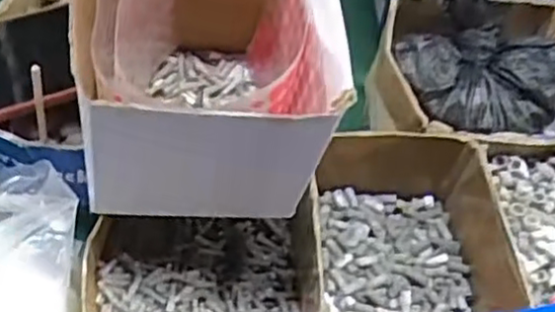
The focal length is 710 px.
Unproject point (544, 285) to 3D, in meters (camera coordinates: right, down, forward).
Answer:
(0.168, 0.082, 0.469)

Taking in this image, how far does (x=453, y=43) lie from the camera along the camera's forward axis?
0.541 m

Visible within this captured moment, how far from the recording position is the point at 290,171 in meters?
0.394

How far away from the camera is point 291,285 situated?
49.5 cm

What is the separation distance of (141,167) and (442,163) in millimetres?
239

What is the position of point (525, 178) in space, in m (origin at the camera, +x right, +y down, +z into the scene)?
(0.171, 0.016, 0.514)

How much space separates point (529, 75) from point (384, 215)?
14.7 centimetres

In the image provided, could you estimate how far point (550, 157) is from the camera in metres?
0.521

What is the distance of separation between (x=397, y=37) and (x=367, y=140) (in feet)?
0.335

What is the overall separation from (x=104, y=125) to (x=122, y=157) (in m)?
0.033

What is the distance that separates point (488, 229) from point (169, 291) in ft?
0.755

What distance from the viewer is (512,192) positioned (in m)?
0.503

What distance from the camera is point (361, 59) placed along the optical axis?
34.32 inches

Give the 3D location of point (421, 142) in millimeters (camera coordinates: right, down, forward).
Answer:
(98, -9, 502)

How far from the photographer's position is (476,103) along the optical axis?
0.531 m

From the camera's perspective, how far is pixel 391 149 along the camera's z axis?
505 mm

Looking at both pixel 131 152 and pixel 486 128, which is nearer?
pixel 131 152

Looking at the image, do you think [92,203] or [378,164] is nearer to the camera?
[92,203]

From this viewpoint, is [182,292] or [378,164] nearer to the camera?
[182,292]

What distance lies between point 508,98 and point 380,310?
7.33 inches

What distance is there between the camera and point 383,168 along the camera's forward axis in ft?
1.720

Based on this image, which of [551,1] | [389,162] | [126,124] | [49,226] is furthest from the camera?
[551,1]

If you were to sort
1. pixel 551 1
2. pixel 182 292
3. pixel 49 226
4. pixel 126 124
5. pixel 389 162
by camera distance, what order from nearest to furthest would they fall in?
pixel 126 124, pixel 49 226, pixel 182 292, pixel 389 162, pixel 551 1
